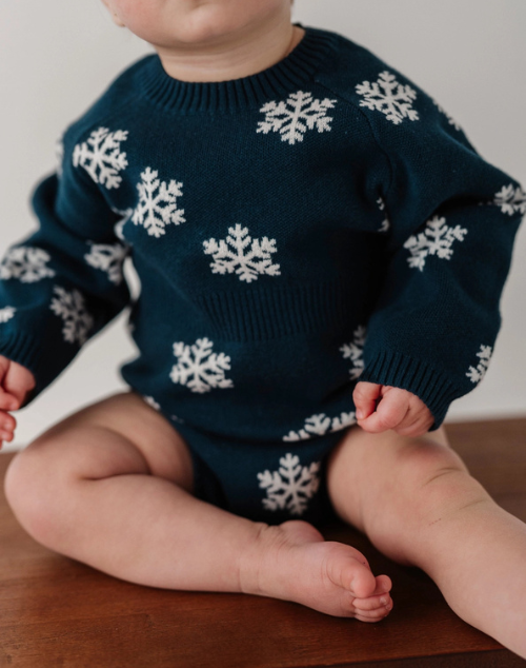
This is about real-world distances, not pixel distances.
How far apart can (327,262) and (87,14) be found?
0.60m

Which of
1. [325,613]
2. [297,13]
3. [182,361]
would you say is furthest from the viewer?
[297,13]

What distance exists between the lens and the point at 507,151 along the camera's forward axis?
4.28 feet

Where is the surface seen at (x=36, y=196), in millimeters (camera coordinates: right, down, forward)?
(-263, -160, 1015)

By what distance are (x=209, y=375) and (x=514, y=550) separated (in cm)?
36

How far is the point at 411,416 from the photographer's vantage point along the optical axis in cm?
79

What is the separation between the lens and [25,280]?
38.0 inches

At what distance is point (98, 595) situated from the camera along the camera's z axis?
0.84 m

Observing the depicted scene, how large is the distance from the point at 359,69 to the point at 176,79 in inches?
7.2

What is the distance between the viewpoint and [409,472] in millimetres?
827

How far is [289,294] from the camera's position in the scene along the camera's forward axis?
877 mm

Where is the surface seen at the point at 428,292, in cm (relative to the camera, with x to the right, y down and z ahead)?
(16, -4, 82)

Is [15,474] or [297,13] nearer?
[15,474]

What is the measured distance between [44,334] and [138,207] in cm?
17

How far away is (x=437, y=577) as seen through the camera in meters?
0.76

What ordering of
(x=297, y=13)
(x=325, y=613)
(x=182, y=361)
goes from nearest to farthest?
(x=325, y=613) < (x=182, y=361) < (x=297, y=13)

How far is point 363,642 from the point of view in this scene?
72 centimetres

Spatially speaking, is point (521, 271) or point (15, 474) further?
point (521, 271)

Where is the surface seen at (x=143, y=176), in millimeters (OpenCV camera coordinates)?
(-118, -156, 866)

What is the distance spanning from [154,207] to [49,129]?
49 centimetres

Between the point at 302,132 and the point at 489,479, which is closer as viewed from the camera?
the point at 302,132

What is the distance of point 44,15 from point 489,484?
2.84 feet

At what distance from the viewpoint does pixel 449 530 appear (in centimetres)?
76
